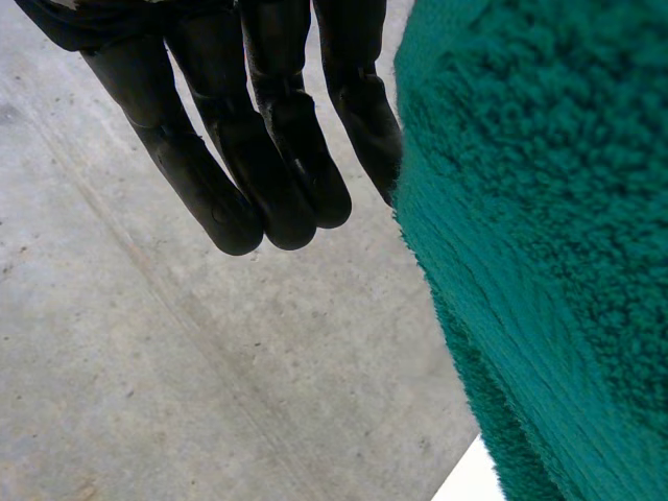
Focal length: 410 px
The z-distance from the camera to the surface at (211, 423) is 67.3 cm.
The distance from the camera to the surface at (348, 453) comes out to 73.7 cm.
From the look of it, the surface at (437, 343) is 87.8 cm from the camera.
The surface at (351, 171) appears at a camera distance of 94.3 cm.
The distance from the camera to the surface at (193, 326) comes out to 71.2 cm.
Comparing the surface at (44, 406) and the surface at (150, 219), the smaller distance from the camera belongs to the surface at (44, 406).
Taking depth into account, the surface at (193, 326) and the surface at (211, 423) are 16.4 cm apart.
